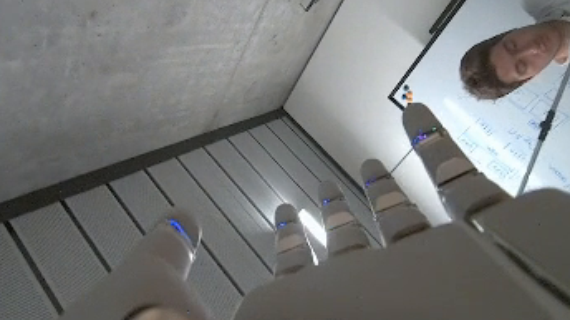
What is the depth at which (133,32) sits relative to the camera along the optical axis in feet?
4.150

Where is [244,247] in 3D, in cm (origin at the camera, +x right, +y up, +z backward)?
(-19.7, -38.3, -174.1)

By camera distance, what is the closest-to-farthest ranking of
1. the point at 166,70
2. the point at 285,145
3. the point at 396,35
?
the point at 166,70, the point at 396,35, the point at 285,145

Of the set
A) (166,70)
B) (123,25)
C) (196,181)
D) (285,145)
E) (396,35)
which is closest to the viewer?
(123,25)

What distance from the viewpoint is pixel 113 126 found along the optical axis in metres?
1.513

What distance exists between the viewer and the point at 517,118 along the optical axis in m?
1.711

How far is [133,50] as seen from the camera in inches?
52.05

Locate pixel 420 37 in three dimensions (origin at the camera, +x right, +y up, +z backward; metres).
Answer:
(0.755, 0.635, -2.094)

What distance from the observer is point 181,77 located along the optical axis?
64.11 inches

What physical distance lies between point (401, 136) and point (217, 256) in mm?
1310

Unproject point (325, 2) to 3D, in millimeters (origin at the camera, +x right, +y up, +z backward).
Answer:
(232, 844, -2146)

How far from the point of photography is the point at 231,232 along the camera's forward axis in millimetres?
1756

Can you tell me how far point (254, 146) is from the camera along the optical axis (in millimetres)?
2282

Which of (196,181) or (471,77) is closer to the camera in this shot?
(471,77)

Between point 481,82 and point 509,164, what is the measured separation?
0.671m

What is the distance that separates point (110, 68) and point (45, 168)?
1.500 ft

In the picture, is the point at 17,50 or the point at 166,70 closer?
the point at 17,50

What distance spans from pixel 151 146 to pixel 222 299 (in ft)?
2.602

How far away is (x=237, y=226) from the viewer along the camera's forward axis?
1805 millimetres

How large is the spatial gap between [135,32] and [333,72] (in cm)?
145.2

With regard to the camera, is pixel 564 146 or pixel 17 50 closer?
pixel 17 50

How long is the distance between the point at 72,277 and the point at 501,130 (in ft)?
6.279

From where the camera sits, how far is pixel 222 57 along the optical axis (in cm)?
175.1
